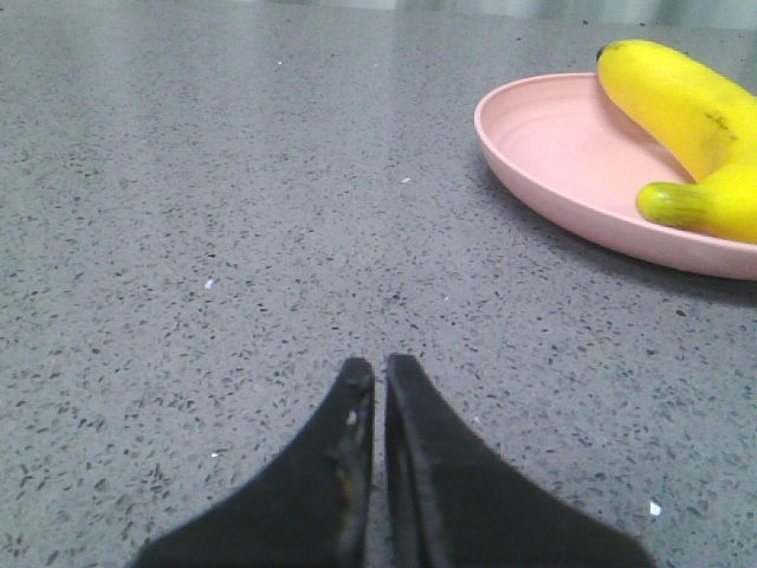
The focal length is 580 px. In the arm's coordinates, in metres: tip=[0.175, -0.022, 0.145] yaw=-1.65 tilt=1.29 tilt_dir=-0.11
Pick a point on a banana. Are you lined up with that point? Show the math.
Banana: at (692, 118)
Going straight down, the gripper lands at: (356, 531)
Offset right in the picture ≈ 0.154 m
Offset up in the picture ≈ 0.194 m
Picture right, in the arm's axes = (cos(yaw), sin(yaw)) = (cos(-1.65), sin(-1.65)) = (-0.079, -0.997)
Picture up, in the arm's axes = (-sin(yaw), cos(yaw)) = (0.997, -0.079)
Move = offset right · picture right + offset up · picture up = 0.154 · (-0.079, -0.997) + 0.194 · (0.997, -0.079) = (0.181, -0.169) m
Target = tip + move = (0.175, -0.022) + (0.181, -0.169) = (0.356, -0.191) m
Length of the move = √(0.181² + (-0.169)²) = 0.248 m
Lined up (within 0.02 m)? 0.248 ≥ 0.02, so no
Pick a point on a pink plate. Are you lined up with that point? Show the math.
Pink plate: at (556, 149)
Going straight down, the gripper lands at: (356, 531)
Offset right in the picture ≈ 0.107 m
Offset up in the picture ≈ 0.225 m
Picture right, in the arm's axes = (cos(yaw), sin(yaw)) = (cos(-1.65), sin(-1.65)) = (-0.079, -0.997)
Picture up, in the arm's axes = (-sin(yaw), cos(yaw)) = (0.997, -0.079)
Move = offset right · picture right + offset up · picture up = 0.107 · (-0.079, -0.997) + 0.225 · (0.997, -0.079) = (0.216, -0.124) m
Target = tip + move = (0.175, -0.022) + (0.216, -0.124) = (0.391, -0.146) m
Length of the move = √(0.216² + (-0.124)²) = 0.249 m
Lined up (within 0.02 m)? 0.249 ≥ 0.02, so no
